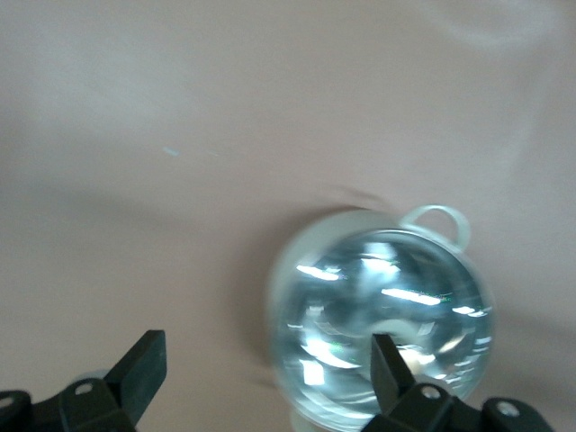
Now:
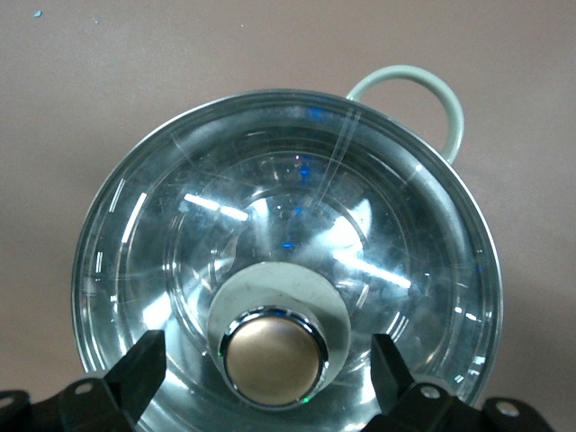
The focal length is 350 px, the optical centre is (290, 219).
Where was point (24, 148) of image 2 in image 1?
[165, 239]
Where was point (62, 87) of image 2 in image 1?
[189, 196]
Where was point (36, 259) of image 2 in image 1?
[179, 312]
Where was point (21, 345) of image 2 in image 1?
[172, 369]
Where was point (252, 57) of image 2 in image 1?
[317, 166]
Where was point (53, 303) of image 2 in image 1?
[193, 339]
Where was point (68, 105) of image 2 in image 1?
[194, 208]
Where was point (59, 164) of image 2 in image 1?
[190, 247]
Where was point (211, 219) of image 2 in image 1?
[332, 289]
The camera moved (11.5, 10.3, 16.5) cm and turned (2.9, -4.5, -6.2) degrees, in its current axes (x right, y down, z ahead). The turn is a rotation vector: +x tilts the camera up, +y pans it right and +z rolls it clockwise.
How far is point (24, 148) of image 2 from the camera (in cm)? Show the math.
Match in image 1: (165, 239)
Lens distortion: small
Corrected for the turn = (165, 239) rotated by (-2.9, 4.5, 6.2) degrees = (192, 244)
Parallax in x = 192 - 24 = 168 px
Pixels from centre = 192 - 290 = -98 px
Depth = (focal length * move right - pixels from centre * move ahead) / parallax = (350 * 11.5 - (-98) * 16.5) / 168 = (4025 - (-1617)) / 168 = 5642 / 168 = 33.6 cm
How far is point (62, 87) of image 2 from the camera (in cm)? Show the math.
Match in image 1: (189, 196)
Lens distortion: small
Corrected for the turn = (189, 196) rotated by (-2.9, 4.5, 6.2) degrees = (220, 205)
Parallax in x = 220 - 62 = 158 px
Pixels from centre = 220 - 290 = -70 px
Depth = (focal length * move right - pixels from centre * move ahead) / parallax = (350 * 11.5 - (-70) * 16.5) / 158 = (4025 - (-1155)) / 158 = 5180 / 158 = 32.8 cm
